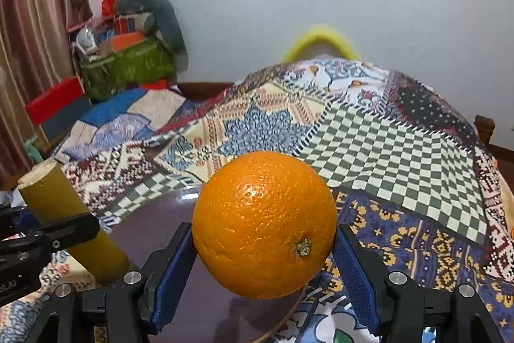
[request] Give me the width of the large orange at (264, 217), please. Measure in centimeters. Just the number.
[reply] 6.0
